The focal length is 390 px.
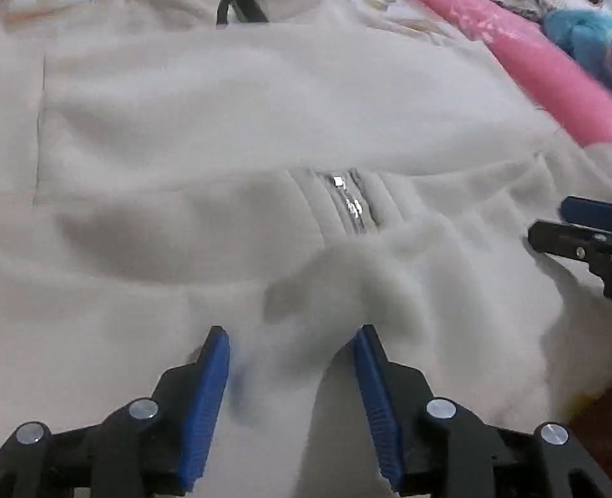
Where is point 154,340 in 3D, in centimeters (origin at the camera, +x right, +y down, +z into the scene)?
(-5.0, 3.0, 12.0)

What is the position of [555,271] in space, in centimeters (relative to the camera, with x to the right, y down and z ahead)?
(14.7, 1.4, 19.5)

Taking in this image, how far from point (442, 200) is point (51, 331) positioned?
18.8 centimetres

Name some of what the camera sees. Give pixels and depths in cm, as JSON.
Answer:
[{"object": "cream fleece jacket", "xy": [189, 168], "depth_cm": 16.4}, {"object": "short metal zipper", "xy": [351, 206], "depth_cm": 17.0}]

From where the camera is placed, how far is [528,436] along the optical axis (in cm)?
7.0

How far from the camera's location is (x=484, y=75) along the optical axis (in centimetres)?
31.5

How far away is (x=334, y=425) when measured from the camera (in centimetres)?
11.5

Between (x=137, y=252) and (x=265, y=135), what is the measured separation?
0.301 feet

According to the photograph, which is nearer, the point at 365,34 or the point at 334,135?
the point at 334,135

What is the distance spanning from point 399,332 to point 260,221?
6.7 cm

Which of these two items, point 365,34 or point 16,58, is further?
point 365,34

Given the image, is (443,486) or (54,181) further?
(54,181)

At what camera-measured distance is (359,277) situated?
0.466 feet

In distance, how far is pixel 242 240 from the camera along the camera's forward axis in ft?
0.480

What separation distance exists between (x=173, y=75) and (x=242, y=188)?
97 mm

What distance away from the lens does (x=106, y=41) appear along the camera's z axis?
20.4 centimetres

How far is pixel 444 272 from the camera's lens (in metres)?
0.160

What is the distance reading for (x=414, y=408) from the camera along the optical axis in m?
0.082
